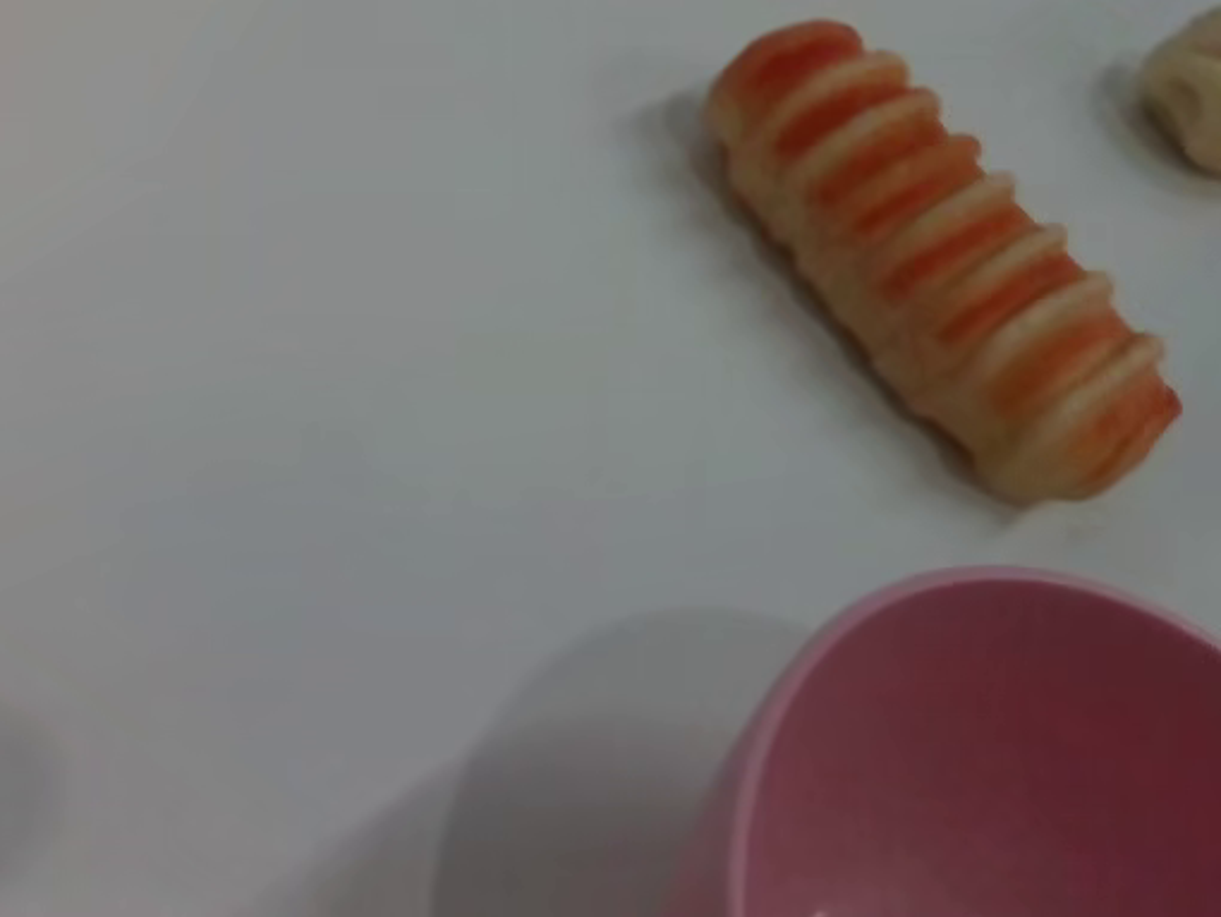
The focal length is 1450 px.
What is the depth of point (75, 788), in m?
0.247
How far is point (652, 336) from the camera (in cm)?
35.4
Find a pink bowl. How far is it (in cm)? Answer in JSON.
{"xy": [968, 798], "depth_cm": 27.2}
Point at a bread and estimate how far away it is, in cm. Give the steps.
Position in the image: (968, 305)
Opposite edges: (743, 51), (1126, 472)
Apparent size = sqrt((1126 - 743)^2 + (472 - 51)^2) = 569 px
Physical size ≈ 14.4 cm
Depth = focal length * physical size / apparent size = 1450 * 14.4 / 569 = 36.7 cm
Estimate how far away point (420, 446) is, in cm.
31.1
